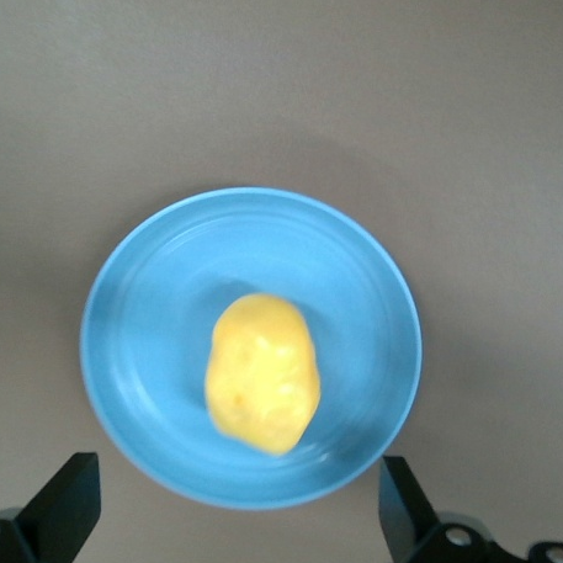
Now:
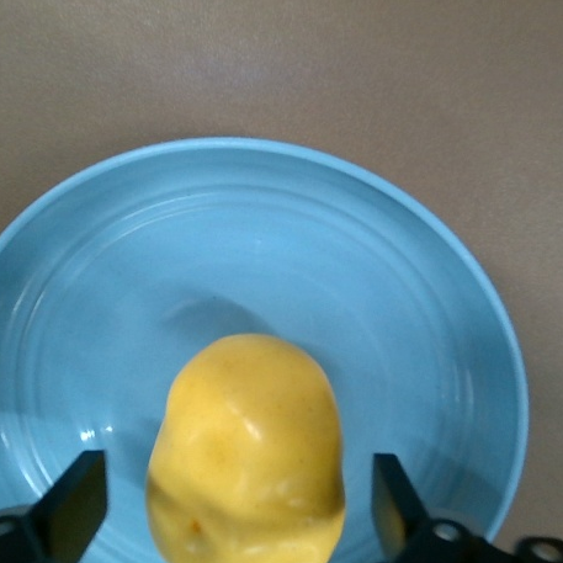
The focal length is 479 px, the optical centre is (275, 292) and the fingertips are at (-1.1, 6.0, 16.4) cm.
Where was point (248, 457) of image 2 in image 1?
[261, 355]
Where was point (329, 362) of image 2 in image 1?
[304, 308]
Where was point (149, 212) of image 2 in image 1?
[189, 233]
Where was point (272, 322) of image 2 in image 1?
[268, 289]
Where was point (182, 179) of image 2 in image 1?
[207, 212]
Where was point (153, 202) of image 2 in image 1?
[190, 227]
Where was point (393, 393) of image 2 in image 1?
[345, 324]
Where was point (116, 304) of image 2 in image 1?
[173, 289]
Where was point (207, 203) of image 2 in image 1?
[223, 224]
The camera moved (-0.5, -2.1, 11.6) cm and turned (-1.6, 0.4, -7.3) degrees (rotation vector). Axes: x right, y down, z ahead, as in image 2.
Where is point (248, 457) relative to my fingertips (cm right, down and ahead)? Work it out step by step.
Same point in image 1: (261, 355)
Lens distortion: small
Without the rotation = (261, 355) rotated by (1.6, -0.4, 7.3) degrees = (251, 339)
Shift in y = 339 − 457 = -118 px
Pixels from centre = 339 − 292 = 47 px
Depth = (focal length × move down − pixels from centre × move ahead) / shift = (479 × (-2.1) − 47 × 11.6) / (-118) = (-1005.9 − 545.2) / (-118) = -1551.1 / (-118) = 13.1 cm
Right of the camera = (x − centre x) × depth / focal length = (248 − 275) × 13.1 / 479 = -0.7 cm
Down from the camera = (y − centre y) × depth / focal length = (457 − 292) × 13.1 / 479 = 4.5 cm
Offset = (right, down, depth) − fingertips = (-0.7, 4.5, 13.1) − (-1.1, 6.0, 16.4) = (0.4, -1.5, -3.3) cm
Between the fingers? maybe
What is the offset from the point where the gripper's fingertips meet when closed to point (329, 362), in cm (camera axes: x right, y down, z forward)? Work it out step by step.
Same point in image 1: (304, 308)
Lens distortion: small
Without the rotation = (304, 308) rotated by (1.6, -0.4, 7.3) degrees = (299, 298)
Shift in y = 298 − 362 = -64 px
Pixels from centre = 298 − 292 = 6 px
Depth = (focal length × move down − pixels from centre × move ahead) / shift = (479 × (-2.1) − 6 × 11.6) / (-64) = (-1005.9 − 69.6) / (-64) = -1075.5 / (-64) = 16.8 cm
Right of the camera = (x − centre x) × depth / focal length = (329 − 275) × 16.8 / 479 = 1.9 cm
Down from the camera = (y − centre y) × depth / focal length = (362 − 292) × 16.8 / 479 = 2.5 cm
Offset = (right, down, depth) − fingertips = (1.9, 2.5, 16.8) − (-1.1, 6.0, 16.4) = (3.0, -3.5, 0.4) cm
Between the fingers? no
